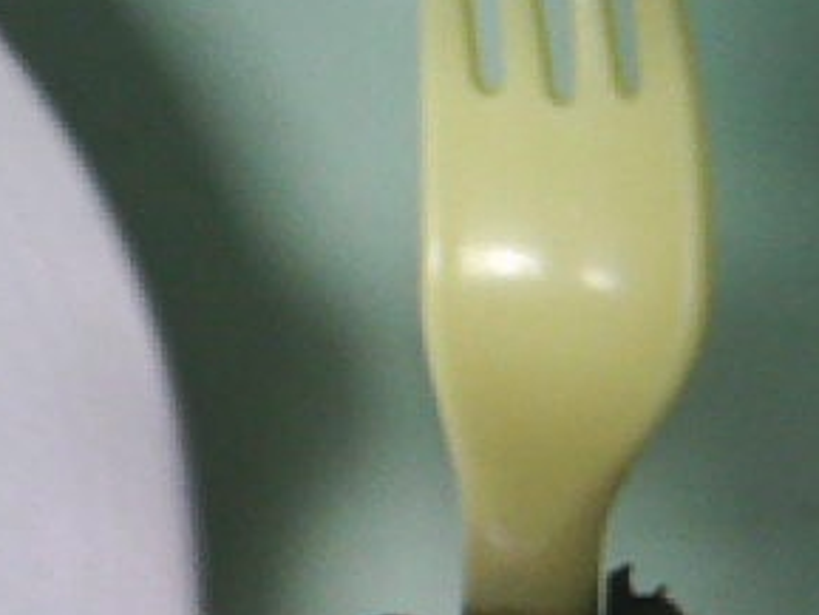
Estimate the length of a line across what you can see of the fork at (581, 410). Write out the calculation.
True span ≈ 1.8 cm
Opposite edges: (440, 410), (667, 410)
Span in the image = 667 − 440 = 227 px
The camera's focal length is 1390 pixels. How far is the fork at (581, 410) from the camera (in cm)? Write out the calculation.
Distance from the camera = focal length × true span ÷ span in the image = 1390 × 1.8 ÷ 227 = 11.0 cm
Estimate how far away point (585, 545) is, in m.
0.112
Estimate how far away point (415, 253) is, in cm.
19.1
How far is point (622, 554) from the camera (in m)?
0.192
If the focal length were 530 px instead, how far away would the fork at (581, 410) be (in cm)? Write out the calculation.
Distance from the camera = focal length × true span ÷ span in the image = 530 × 1.8 ÷ 227 = 4.2 cm
